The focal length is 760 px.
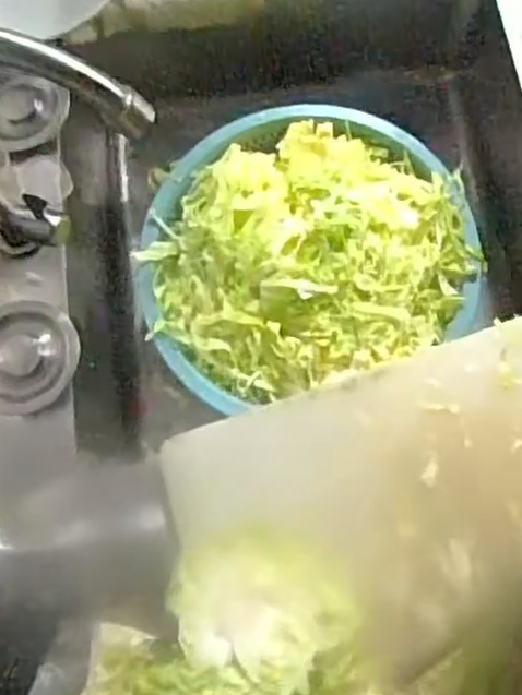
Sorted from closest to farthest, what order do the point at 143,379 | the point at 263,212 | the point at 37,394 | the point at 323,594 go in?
1. the point at 323,594
2. the point at 37,394
3. the point at 263,212
4. the point at 143,379

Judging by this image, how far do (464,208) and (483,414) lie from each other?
0.22m

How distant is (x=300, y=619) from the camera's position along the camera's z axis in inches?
19.85

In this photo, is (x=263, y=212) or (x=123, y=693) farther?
(x=263, y=212)

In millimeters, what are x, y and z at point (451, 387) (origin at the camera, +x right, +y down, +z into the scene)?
(135, 27, 532)

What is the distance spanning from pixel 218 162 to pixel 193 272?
0.348 feet

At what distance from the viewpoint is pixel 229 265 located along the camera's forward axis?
662mm

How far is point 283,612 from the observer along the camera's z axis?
1.663ft

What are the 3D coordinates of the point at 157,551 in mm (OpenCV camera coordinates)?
(-73, 145, 592)

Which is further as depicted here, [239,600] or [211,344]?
[211,344]

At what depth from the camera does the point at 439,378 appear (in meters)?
0.53

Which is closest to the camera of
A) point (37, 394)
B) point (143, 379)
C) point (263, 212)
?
point (37, 394)

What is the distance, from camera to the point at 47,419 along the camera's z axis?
1.926 ft

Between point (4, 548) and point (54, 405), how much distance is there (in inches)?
3.94

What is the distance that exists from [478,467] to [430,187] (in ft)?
0.89

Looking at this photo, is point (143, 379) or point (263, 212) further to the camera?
point (143, 379)

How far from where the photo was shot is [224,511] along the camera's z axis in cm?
53.2

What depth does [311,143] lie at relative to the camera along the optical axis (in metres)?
0.69

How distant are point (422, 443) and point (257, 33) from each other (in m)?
0.41

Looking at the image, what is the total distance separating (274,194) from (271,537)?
30.0 centimetres

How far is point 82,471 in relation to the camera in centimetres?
58.9

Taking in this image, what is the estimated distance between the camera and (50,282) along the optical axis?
0.64 metres

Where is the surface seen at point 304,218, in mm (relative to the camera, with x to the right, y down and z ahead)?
(39, -115, 654)
